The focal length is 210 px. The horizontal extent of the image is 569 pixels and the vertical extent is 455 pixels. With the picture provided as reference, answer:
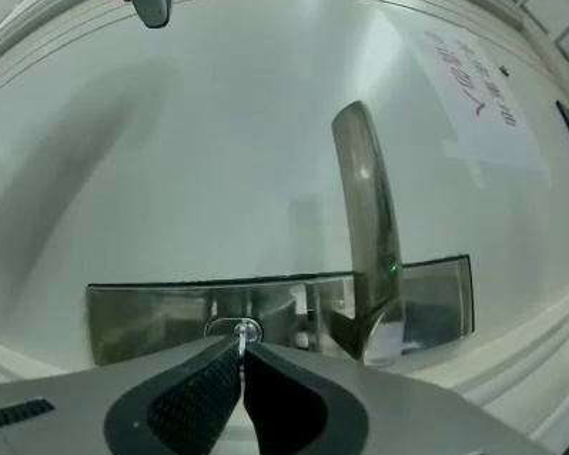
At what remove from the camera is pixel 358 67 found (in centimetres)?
21.3

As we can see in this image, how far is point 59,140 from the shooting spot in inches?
6.33

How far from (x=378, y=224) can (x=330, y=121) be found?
13.4cm

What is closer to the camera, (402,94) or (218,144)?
(218,144)

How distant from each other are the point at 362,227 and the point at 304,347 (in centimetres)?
9.0

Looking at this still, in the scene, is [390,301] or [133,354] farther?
[133,354]

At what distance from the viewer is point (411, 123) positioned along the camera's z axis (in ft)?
0.66

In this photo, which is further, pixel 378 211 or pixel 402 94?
pixel 402 94

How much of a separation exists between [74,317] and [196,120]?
8.31 inches

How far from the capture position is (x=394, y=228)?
9.3 centimetres

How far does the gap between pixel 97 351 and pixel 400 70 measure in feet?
1.40

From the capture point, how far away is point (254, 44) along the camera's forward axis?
210 millimetres

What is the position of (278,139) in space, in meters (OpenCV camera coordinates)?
(-0.004, -0.077, 0.180)

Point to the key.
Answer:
[244,335]

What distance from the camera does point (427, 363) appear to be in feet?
0.47

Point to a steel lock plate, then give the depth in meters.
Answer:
(139, 318), 0.128 meters

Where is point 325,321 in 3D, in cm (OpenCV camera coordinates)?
(2.9, 6.4, 14.0)

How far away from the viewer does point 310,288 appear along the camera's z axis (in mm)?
148

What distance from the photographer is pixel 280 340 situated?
13.4 centimetres
